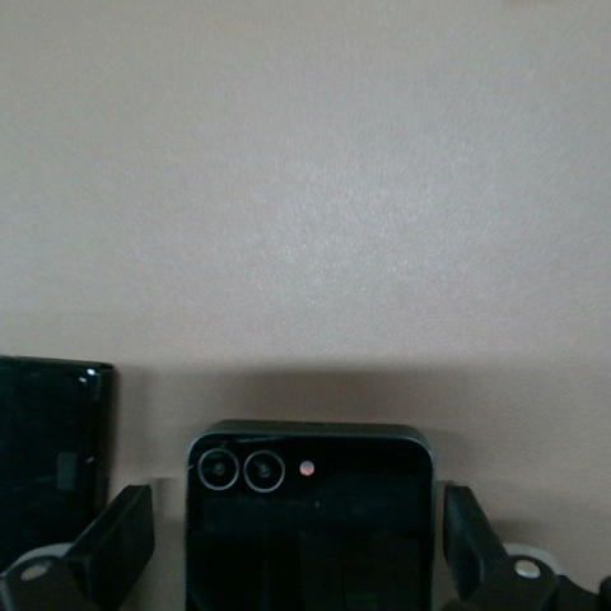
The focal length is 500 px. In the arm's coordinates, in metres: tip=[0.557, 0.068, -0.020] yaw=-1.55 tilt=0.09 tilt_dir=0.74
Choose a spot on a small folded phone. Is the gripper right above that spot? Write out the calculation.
Small folded phone: pixel (309, 516)
Spot straight below the gripper: (298, 497)
Error right in the image ~ 0.007 m
Error up in the image ~ 0.007 m (measured parallel to the ground, though from here the point appears below the landing spot)
Image right, in the arm's axes = (cos(yaw), sin(yaw)) = (cos(-1.55), sin(-1.55)) = (0.021, -1.000)
Image up, in the arm's axes = (-sin(yaw), cos(yaw)) = (1.000, 0.021)
Move = error right * image right + error up * image up = 0.007 * (0.021, -1.000) + 0.007 * (1.000, 0.021) = (0.007, -0.007) m
Goal = tip + move = (0.557, 0.068) + (0.007, -0.007) = (0.564, 0.061) m
Length of the move = sqrt(0.007**2 + (-0.007)**2) = 0.010 m
Lined up (within 0.02 m)? 0.010 < 0.02, so yes
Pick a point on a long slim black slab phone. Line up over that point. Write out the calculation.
Long slim black slab phone: pixel (8, 465)
Spot straight below the gripper: (298, 497)
Error right in the image ~ -0.087 m
Error up in the image ~ 0.017 m
Image right, in the arm's axes = (cos(yaw), sin(yaw)) = (cos(-1.55), sin(-1.55)) = (0.021, -1.000)
Image up, in the arm's axes = (-sin(yaw), cos(yaw)) = (1.000, 0.021)
Move = error right * image right + error up * image up = -0.087 * (0.021, -1.000) + 0.017 * (1.000, 0.021) = (0.015, 0.087) m
Goal = tip + move = (0.557, 0.068) + (0.015, 0.087) = (0.572, 0.155) m
Length of the move = sqrt(0.015**2 + 0.087**2) = 0.088 m
Lined up before moving (within 0.02 m)? 0.088 >= 0.02, so no
